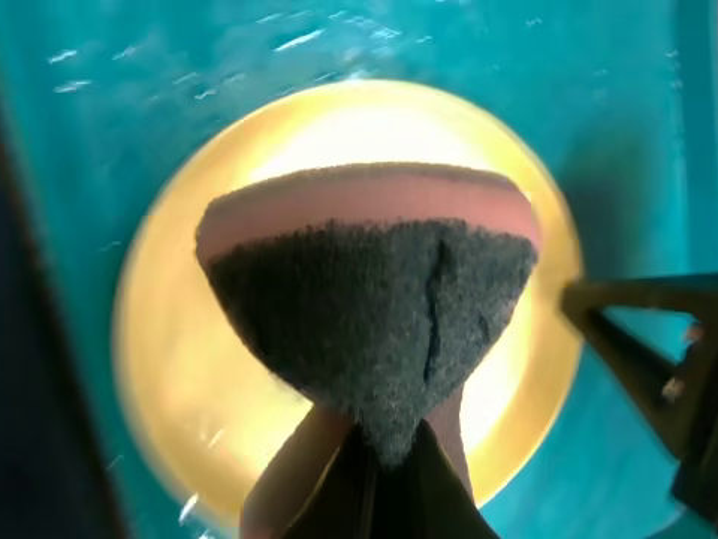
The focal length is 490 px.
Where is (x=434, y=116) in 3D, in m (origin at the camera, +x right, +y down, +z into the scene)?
(0.033, -0.066, 0.207)

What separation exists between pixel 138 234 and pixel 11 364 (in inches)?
2.43

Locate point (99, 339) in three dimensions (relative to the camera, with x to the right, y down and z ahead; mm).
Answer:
(-95, 25, 183)

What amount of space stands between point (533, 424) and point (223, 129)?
0.638ft

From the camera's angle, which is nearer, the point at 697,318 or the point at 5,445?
the point at 697,318

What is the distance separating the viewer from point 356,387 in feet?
0.267

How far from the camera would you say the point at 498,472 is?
0.232 m

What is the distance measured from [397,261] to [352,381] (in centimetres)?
2.1

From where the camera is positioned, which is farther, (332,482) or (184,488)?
(184,488)

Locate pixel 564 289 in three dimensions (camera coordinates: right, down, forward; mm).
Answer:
(96, 9, 220)

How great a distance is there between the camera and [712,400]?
0.148m

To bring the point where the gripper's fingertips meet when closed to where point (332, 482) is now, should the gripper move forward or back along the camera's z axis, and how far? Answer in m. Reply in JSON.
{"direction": "back", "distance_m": 0.028}

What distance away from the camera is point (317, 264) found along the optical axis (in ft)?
0.260

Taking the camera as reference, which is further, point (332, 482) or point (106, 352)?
point (106, 352)

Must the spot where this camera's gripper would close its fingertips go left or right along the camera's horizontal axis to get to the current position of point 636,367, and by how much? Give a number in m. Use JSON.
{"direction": "right", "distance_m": 0.105}

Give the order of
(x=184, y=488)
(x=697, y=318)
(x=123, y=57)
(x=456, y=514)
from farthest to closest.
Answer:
(x=184, y=488), (x=123, y=57), (x=697, y=318), (x=456, y=514)

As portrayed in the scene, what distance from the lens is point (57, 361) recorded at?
0.589 feet

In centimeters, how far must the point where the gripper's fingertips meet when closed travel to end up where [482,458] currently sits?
15.7

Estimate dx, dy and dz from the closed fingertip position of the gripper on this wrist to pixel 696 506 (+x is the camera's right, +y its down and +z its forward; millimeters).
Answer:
(97, 38, 45)

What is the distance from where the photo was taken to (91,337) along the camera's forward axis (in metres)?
0.182

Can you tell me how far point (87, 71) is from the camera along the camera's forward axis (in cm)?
17.5

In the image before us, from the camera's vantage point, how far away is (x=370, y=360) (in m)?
0.080

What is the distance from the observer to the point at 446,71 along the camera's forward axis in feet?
0.679

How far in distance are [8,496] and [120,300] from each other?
0.080 m

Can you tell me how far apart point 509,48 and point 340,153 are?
0.301 ft

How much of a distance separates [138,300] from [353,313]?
13.4 cm

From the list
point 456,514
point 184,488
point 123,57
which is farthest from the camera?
point 184,488
